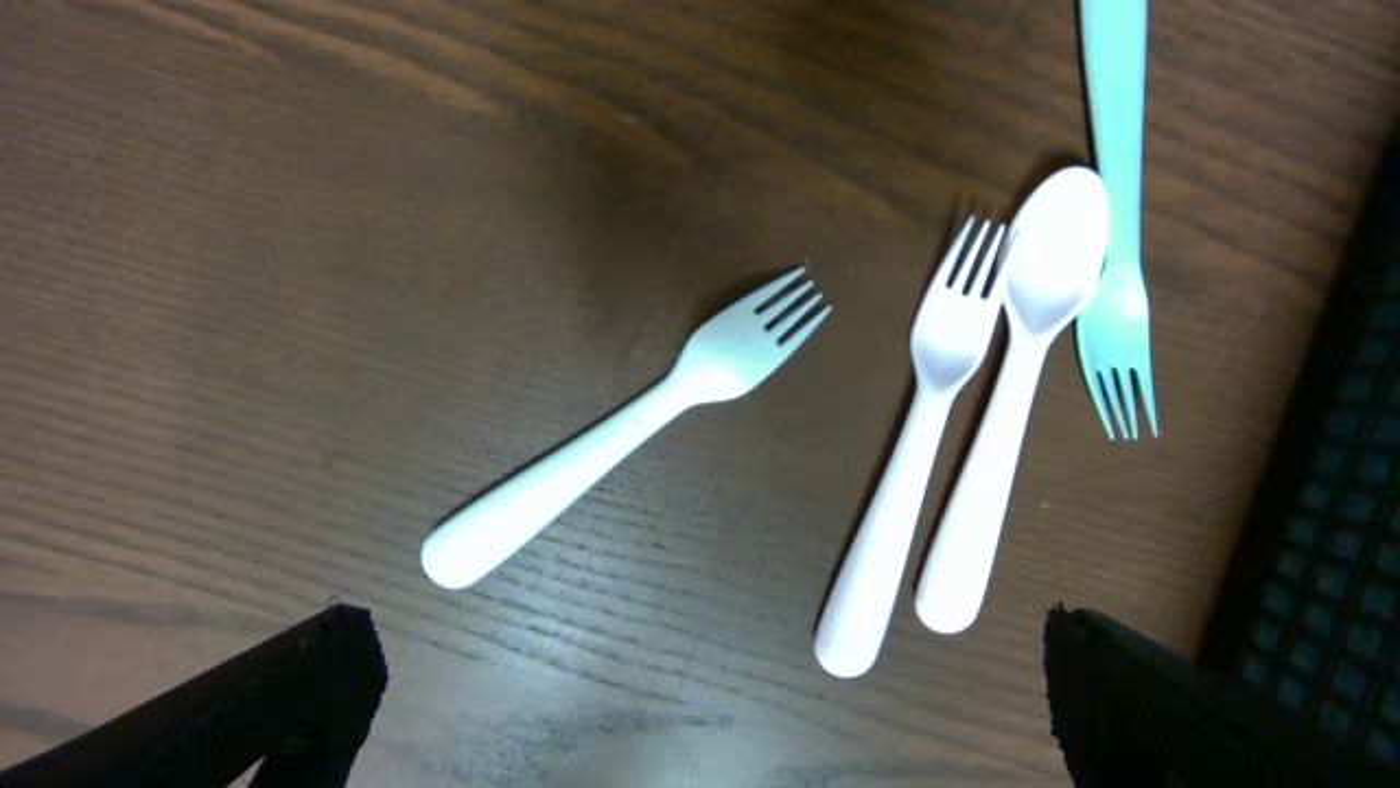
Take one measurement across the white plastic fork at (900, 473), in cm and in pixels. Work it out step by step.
Actual size ≈ 16.2 cm
Edges: (829, 673), (990, 224)
Size in pixels = √((990 - 829)² + (673 - 224)²) = 477 px
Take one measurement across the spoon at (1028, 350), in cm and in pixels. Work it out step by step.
Actual size ≈ 16.0 cm
Edges: (956, 631), (1076, 167)
Size in pixels = √((1076 - 956)² + (631 - 167)²) = 479 px
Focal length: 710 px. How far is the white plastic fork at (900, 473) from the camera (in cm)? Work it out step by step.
Distance = focal length · actual size / size in pixels = 710 · 16.2 / 477 = 24.1 cm
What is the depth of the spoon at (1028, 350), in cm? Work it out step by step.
Distance = focal length · actual size / size in pixels = 710 · 16.0 / 479 = 23.7 cm
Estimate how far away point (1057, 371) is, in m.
0.244
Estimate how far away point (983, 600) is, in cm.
25.1
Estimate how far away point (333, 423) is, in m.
0.233
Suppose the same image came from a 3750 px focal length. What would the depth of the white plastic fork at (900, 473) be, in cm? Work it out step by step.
Distance = focal length · actual size / size in pixels = 3750 · 16.2 / 477 = 127.4 cm
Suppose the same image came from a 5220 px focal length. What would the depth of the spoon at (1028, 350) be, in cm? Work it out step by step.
Distance = focal length · actual size / size in pixels = 5220 · 16.0 / 479 = 174.4 cm
